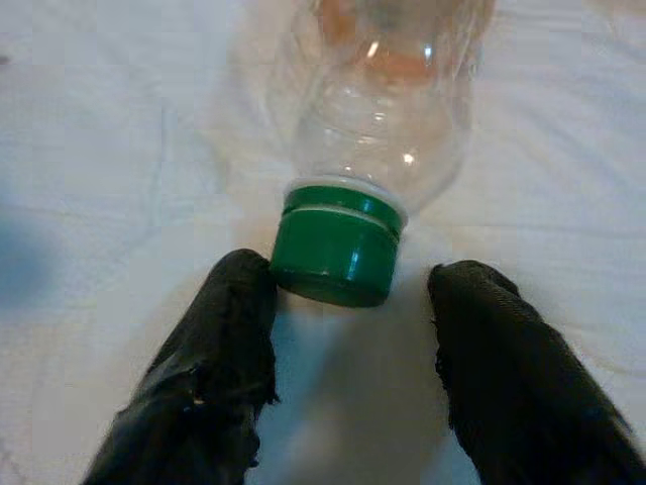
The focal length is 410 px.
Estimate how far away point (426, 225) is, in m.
0.12
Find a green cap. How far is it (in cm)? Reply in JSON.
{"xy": [336, 245], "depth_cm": 9.2}
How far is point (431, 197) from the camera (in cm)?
12.1
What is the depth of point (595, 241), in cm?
11.8
